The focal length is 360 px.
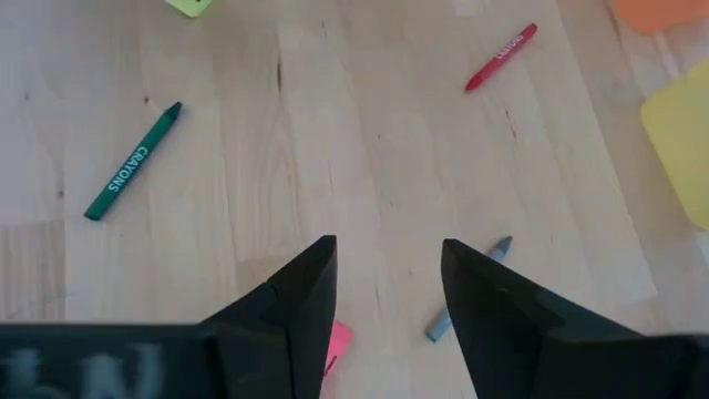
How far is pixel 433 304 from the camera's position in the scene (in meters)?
0.227

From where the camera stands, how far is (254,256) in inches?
8.56

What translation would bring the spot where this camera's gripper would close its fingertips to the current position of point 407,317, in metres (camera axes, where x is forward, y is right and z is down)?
(0.113, 0.023, 0.055)

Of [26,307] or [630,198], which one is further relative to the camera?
[630,198]

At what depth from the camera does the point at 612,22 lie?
1.019ft

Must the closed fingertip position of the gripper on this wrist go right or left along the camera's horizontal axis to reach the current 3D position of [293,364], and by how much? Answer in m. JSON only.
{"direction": "left", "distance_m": 0.022}

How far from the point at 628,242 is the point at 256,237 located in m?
0.263

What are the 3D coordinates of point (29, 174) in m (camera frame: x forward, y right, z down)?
(0.209, -0.190, -0.014)

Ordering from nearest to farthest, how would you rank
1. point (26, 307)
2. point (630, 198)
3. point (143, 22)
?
point (26, 307) → point (143, 22) → point (630, 198)

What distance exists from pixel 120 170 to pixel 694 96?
0.382 metres

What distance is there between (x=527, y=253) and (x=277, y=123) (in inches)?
7.54

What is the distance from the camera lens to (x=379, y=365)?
0.213 metres

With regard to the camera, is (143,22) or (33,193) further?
(143,22)

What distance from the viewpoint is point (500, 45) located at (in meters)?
0.285

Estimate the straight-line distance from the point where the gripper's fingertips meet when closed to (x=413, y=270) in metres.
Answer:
0.127

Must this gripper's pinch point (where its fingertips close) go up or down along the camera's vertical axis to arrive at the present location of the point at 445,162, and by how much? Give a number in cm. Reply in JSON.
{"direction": "up", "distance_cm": 4.4}

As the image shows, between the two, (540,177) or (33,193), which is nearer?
(33,193)

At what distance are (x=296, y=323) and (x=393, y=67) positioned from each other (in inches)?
9.28

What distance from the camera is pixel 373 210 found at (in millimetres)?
236

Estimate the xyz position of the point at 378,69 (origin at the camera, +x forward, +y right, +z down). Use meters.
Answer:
(0.263, 0.018, -0.095)

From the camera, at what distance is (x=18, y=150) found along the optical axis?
211mm

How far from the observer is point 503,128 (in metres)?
0.267

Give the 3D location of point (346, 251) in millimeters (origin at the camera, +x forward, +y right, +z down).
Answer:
(227, -4, 33)

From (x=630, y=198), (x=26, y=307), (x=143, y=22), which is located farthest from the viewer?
(x=630, y=198)

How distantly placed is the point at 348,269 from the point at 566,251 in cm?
15.5

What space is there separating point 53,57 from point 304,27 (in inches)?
6.43

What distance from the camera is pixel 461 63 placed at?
27.5 cm
